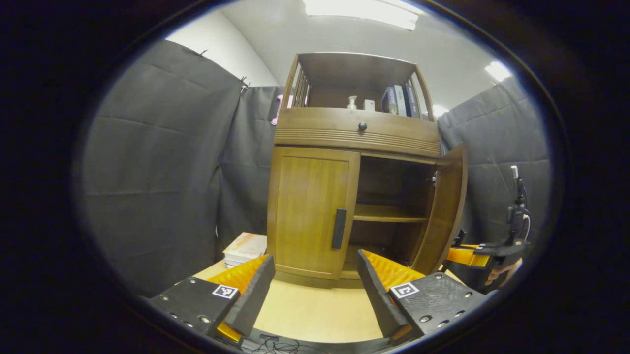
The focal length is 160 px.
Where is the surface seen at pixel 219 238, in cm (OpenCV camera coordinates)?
(-62.5, 43.6, 83.2)

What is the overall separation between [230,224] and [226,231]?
0.237ft

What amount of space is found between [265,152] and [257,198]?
283mm

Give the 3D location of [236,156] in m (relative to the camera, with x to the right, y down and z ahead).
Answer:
(-0.448, -0.154, 0.812)

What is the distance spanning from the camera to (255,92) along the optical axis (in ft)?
2.675

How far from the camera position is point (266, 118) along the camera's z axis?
80.3 centimetres

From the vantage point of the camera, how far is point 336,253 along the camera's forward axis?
0.372 meters

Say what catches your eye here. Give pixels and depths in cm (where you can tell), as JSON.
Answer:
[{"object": "black vertical handle", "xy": [339, 228], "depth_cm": 36.5}, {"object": "wooden shoe cabinet", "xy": [354, 132], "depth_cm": 34.7}, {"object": "shelf", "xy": [389, 216]}, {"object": "table", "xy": [310, 309]}]

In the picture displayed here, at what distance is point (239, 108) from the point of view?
817mm

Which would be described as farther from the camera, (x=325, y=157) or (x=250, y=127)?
(x=250, y=127)

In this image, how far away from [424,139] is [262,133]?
76.2 centimetres

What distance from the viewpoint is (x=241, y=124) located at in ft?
2.666

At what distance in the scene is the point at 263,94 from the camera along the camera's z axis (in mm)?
810

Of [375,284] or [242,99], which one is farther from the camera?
[242,99]

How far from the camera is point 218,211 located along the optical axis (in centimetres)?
82.8

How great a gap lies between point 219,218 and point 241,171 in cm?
37.9

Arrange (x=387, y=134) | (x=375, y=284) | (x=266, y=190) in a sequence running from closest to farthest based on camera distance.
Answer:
1. (x=375, y=284)
2. (x=387, y=134)
3. (x=266, y=190)

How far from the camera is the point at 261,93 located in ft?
2.665
